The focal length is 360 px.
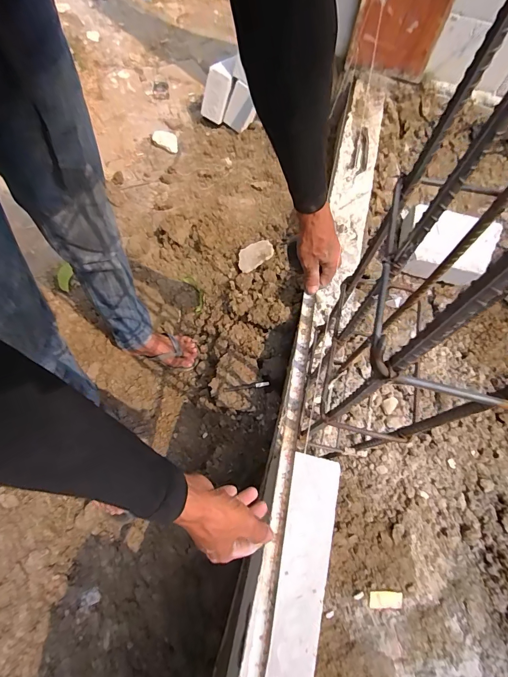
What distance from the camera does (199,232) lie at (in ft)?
4.07

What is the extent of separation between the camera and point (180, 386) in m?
1.02

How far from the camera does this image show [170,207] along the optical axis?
4.367 feet

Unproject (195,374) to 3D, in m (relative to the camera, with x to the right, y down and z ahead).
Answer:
(-0.168, 0.104, 1.023)

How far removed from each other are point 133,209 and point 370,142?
0.88 m

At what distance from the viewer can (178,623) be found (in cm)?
73.1

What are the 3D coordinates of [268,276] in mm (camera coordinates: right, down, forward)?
(44, -186, 1077)

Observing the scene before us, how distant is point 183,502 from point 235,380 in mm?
586

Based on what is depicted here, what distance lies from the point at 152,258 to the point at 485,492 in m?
1.18

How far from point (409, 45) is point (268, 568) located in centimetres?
151.7

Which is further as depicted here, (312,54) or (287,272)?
(287,272)

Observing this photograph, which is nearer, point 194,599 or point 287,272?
point 194,599

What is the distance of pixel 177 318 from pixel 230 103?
957mm

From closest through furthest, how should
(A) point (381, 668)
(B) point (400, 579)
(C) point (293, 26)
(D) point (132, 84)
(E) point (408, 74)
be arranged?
(C) point (293, 26) → (A) point (381, 668) → (B) point (400, 579) → (E) point (408, 74) → (D) point (132, 84)

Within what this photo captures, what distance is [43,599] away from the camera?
2.530 feet

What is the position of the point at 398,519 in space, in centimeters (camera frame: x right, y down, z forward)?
(30.2, 37.9, 74.6)

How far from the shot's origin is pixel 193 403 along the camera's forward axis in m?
0.98

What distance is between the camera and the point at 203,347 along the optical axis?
1.05m

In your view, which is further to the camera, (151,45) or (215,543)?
(151,45)

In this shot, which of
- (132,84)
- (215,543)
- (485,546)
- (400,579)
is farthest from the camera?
(132,84)

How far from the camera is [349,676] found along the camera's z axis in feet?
2.08

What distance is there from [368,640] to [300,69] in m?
0.89

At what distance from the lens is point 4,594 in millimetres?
770
